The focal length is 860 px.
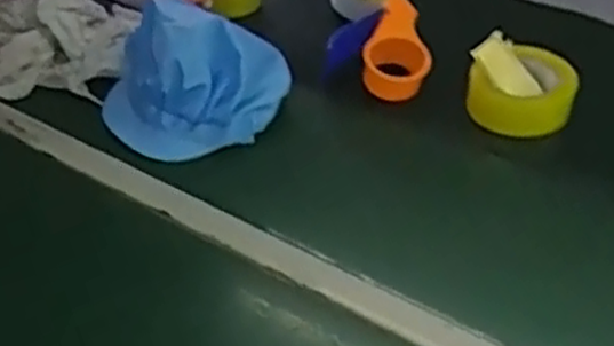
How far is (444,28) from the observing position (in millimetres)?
1176

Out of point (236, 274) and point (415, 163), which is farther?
point (415, 163)

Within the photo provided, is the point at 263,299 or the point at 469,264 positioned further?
the point at 469,264

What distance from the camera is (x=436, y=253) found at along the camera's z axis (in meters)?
1.14

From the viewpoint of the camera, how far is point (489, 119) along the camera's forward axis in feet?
3.65

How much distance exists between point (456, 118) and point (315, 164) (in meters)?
0.19

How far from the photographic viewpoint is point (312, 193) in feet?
3.57

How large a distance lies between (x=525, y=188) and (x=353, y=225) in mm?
224

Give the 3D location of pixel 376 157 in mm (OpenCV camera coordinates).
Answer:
(86, -19, 1096)

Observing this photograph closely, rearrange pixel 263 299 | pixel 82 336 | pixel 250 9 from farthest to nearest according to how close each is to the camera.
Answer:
pixel 250 9, pixel 82 336, pixel 263 299

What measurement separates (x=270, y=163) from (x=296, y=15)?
1.075ft

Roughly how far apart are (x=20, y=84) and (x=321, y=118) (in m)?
0.41

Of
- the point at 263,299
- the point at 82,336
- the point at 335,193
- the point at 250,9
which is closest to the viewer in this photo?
the point at 263,299

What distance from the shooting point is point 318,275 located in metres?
0.90

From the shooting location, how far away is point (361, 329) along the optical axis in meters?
0.87

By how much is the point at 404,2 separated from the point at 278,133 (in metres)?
0.29

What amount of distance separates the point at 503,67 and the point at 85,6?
0.58m

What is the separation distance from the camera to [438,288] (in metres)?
1.15

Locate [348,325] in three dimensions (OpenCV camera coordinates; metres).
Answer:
(0.041, 0.153, 0.875)

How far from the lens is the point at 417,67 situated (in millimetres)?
1153

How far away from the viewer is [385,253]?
113.2 cm

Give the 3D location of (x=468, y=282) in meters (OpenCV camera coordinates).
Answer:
(0.207, 0.142, 1.152)

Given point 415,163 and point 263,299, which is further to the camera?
point 415,163
